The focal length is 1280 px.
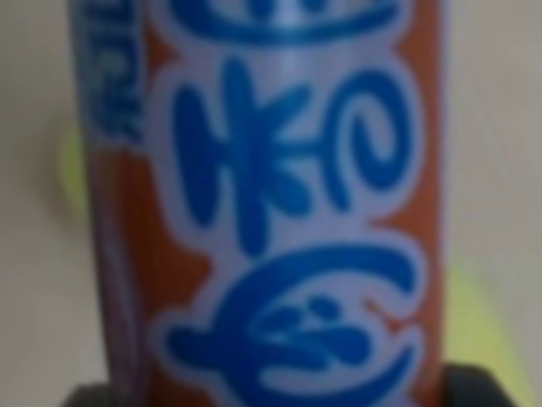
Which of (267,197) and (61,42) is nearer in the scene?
(267,197)

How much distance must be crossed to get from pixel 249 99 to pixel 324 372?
0.021 metres

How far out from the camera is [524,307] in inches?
14.31

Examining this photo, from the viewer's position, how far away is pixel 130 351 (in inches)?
3.85

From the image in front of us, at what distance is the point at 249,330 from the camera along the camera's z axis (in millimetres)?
92

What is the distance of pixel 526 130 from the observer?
383mm

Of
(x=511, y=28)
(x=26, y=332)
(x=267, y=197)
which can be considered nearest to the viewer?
(x=267, y=197)

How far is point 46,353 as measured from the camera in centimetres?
32.2

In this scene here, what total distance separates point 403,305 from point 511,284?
27.7cm

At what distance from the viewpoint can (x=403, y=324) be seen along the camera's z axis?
9.5 centimetres

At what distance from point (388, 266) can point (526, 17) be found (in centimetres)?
31.9

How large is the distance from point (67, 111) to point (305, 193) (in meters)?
0.263

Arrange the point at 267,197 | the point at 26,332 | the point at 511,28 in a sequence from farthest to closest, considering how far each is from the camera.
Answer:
the point at 511,28, the point at 26,332, the point at 267,197

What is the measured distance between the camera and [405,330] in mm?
95

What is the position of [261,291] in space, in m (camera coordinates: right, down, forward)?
(-0.001, 0.006, 0.091)

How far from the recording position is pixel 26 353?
321 mm

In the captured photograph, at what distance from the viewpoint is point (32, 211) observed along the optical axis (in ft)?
1.093

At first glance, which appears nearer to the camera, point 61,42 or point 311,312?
point 311,312

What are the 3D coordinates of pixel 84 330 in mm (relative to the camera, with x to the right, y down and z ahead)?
(-47, 32, 327)

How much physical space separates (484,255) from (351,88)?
28.4 cm

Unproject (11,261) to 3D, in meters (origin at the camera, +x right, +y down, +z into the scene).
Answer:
(-0.065, 0.015, 0.327)

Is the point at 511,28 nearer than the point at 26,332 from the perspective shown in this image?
No
